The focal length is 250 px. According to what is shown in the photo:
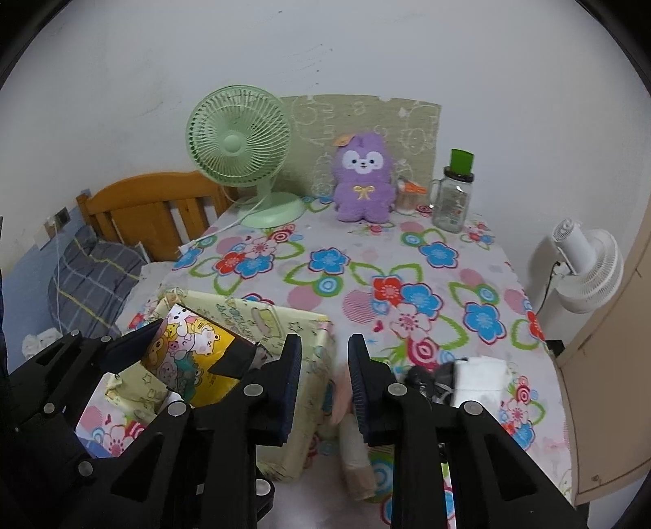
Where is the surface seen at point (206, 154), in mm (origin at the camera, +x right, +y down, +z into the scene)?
(-229, -242, 407)

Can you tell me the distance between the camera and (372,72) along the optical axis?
429 millimetres

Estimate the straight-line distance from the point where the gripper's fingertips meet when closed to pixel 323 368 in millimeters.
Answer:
96

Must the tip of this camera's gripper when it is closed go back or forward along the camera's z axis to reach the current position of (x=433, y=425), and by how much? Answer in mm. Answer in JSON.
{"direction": "back", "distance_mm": 72}

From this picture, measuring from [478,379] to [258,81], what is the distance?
0.734 meters

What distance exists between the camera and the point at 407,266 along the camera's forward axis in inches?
16.98

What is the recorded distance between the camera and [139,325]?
0.341 meters

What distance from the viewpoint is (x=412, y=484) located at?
40mm

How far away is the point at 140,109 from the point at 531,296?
1580 millimetres

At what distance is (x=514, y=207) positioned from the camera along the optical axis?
1.839ft

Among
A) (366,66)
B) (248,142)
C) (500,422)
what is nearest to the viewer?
(500,422)

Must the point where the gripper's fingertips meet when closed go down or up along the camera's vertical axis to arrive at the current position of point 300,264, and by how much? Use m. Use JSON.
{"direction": "up", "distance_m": 0.062}

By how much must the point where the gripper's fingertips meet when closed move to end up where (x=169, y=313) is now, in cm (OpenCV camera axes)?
(-10.0, -1.5, 0.9)

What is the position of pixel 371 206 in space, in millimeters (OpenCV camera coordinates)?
(104, -156, 521)

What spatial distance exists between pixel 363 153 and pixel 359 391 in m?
0.539

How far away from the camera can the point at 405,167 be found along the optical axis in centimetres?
57.6

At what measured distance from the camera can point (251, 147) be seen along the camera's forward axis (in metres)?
0.397

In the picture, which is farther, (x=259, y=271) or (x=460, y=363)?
(x=259, y=271)

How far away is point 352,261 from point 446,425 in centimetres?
39.3

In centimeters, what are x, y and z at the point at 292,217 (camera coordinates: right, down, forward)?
(-7.2, -14.4, 57.0)

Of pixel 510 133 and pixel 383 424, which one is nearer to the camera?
pixel 383 424

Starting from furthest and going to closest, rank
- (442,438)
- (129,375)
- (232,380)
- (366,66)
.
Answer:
(366,66), (129,375), (232,380), (442,438)

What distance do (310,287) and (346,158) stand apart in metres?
0.317

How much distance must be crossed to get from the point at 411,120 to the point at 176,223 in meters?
0.835

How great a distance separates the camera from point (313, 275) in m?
0.422

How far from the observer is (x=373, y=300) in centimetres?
37.1
